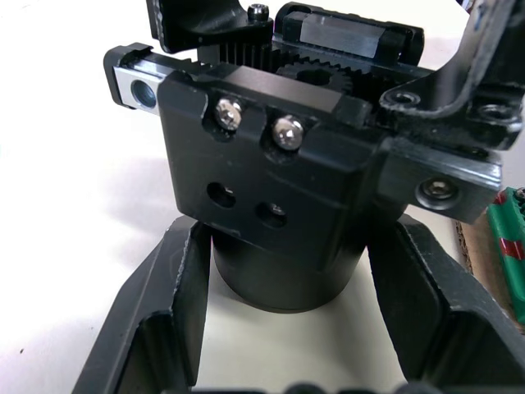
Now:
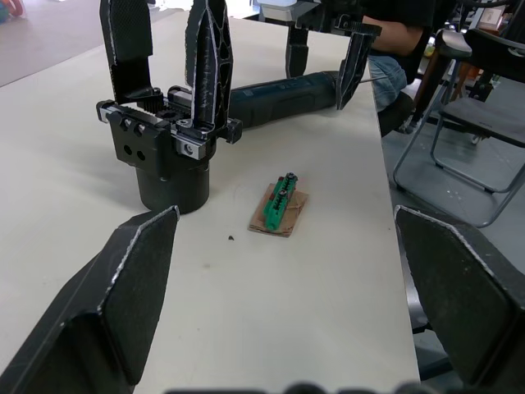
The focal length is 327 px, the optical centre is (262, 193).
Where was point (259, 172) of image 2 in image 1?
hidden
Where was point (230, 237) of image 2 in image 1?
hidden
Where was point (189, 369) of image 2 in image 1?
out of view
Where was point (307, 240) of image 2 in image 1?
out of view
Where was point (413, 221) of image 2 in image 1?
on the gripper
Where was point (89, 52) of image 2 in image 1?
out of view
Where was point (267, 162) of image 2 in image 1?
hidden
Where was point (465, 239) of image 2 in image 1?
on the gripper
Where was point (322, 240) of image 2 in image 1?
out of view
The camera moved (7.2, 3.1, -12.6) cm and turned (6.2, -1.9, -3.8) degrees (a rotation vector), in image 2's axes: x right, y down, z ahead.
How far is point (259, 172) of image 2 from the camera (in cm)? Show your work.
Same point in image 1: hidden, so can't triangulate
Depth by eye ~ 26.3 cm
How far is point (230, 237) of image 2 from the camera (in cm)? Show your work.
Same point in image 1: hidden, so can't triangulate
Depth by eye ~ 20.7 cm
